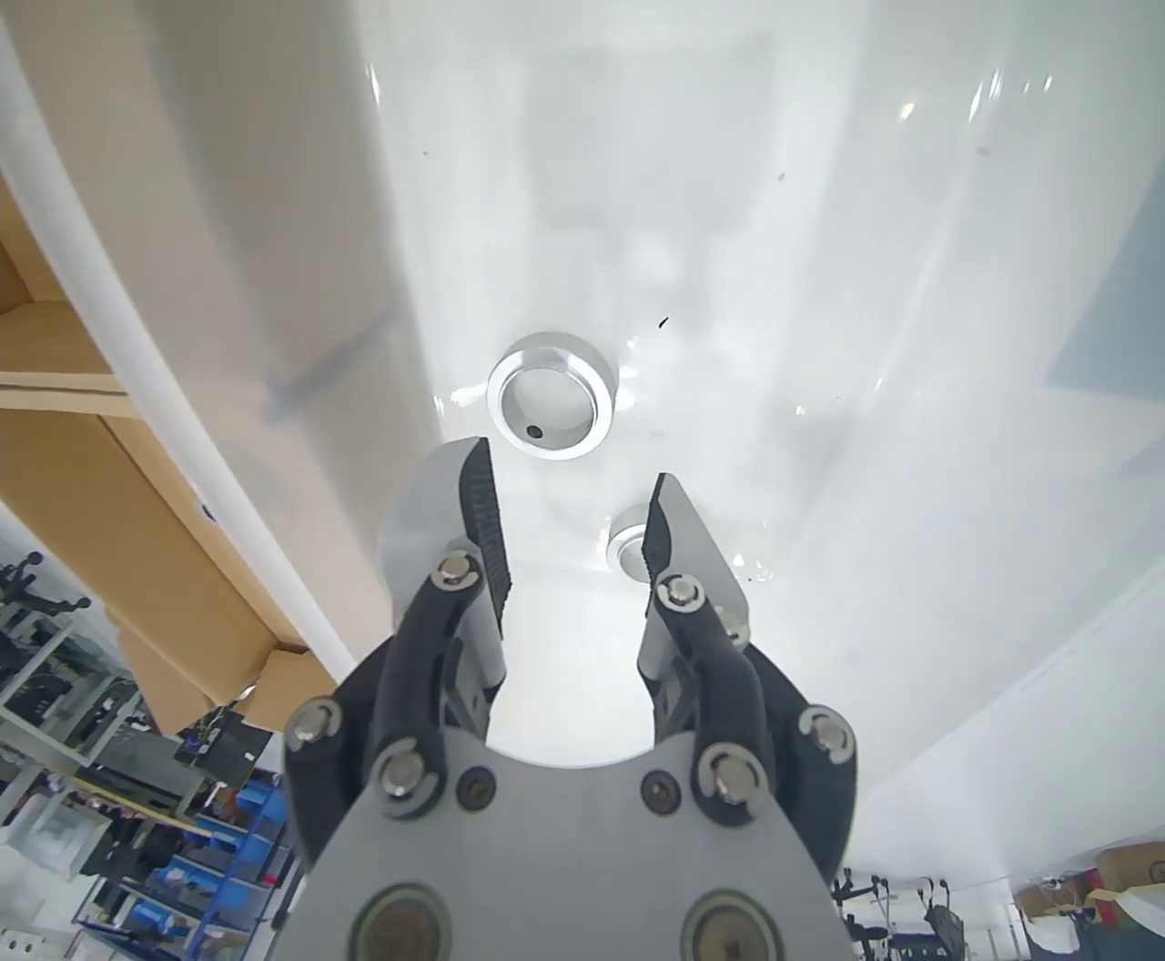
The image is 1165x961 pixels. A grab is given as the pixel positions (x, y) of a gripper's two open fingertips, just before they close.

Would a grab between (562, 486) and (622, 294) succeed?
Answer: Yes

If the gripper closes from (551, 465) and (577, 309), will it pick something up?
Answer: Yes

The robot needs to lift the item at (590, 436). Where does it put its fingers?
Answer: [[504, 287], [599, 476]]

